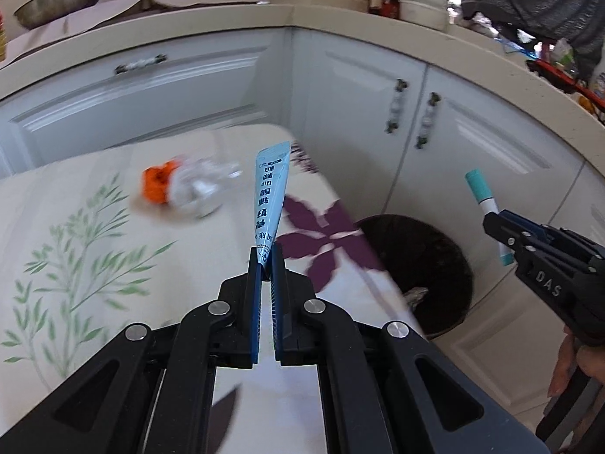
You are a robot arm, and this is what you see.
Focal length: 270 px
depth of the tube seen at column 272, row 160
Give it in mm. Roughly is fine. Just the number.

152

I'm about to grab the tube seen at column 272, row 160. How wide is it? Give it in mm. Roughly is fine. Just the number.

14

